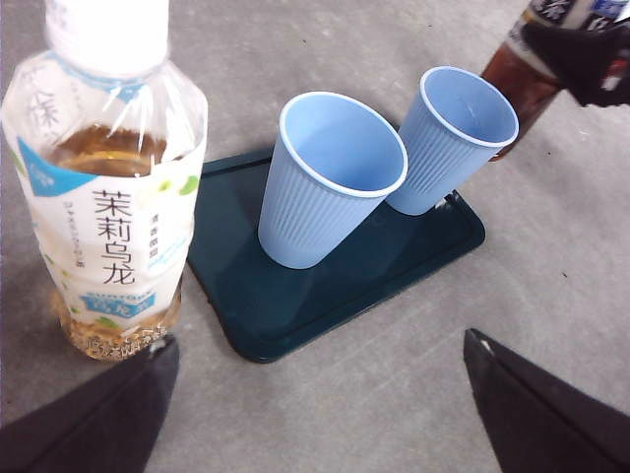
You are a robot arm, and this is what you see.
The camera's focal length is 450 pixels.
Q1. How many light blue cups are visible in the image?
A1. Two

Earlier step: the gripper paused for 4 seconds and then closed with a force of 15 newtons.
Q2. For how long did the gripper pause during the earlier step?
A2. The gripper paused for 4 seconds.

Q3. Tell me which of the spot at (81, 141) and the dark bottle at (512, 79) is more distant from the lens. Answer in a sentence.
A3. Of the spot at (81, 141) and the dark bottle at (512, 79), the one sitting further away is the dark bottle at (512, 79).

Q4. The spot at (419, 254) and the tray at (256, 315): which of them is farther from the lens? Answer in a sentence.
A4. Out of the spot at (419, 254) and the tray at (256, 315), the one further from the camera is the spot at (419, 254).

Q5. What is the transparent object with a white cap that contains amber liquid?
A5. A bottled drink

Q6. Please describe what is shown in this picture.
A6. Two light blue ribbed cups stand on a dark tray on a grey surface, with a labelled bottle of amber liquid on the left, another bottle partly visible beside a black gripper at the upper right, and dark gripper fingers at the lower edge.

